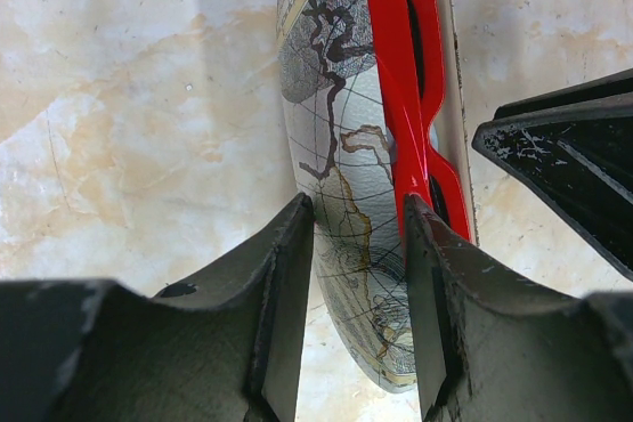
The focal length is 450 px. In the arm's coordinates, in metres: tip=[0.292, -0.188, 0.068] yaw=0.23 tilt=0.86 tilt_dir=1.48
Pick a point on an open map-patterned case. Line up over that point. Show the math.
Open map-patterned case: at (333, 137)
Going straight down, the gripper lands at: (358, 206)
Offset right in the image ≈ -0.013 m
Offset up in the image ≈ 0.025 m
Image right, in the arm's axes = (cos(yaw), sin(yaw)) = (cos(0.23), sin(0.23)) = (0.974, 0.228)
Image up, in the arm's axes = (-sin(yaw), cos(yaw)) = (-0.228, 0.974)
Move = offset right × image right + offset up × image up = -0.013 × (0.974, 0.228) + 0.025 × (-0.228, 0.974) = (-0.018, 0.021) m
Target = tip + move = (0.292, -0.188) + (-0.018, 0.021) = (0.274, -0.167) m
Length of the move = √((-0.018)² + 0.021²) = 0.028 m
Lined up before moving (within 0.02 m)? 0.028 ≥ 0.02, so no
